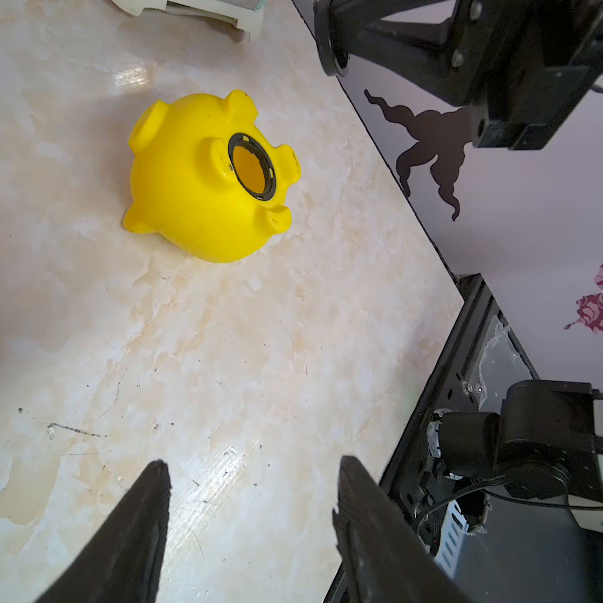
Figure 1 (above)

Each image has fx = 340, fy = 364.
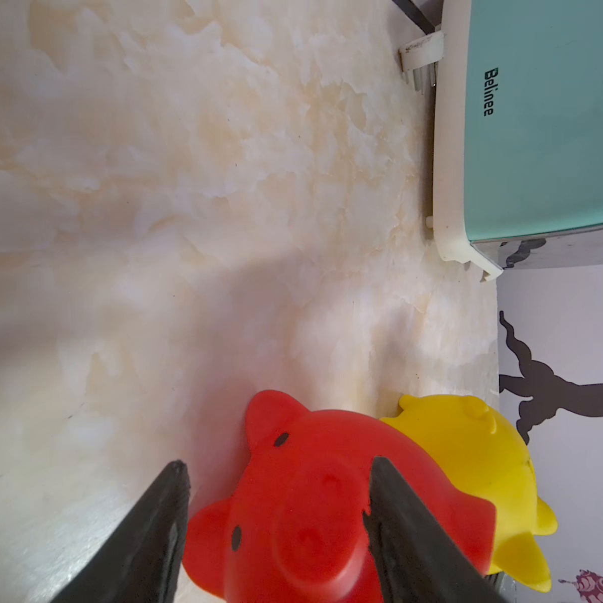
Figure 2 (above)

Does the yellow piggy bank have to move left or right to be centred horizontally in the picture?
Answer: Left.
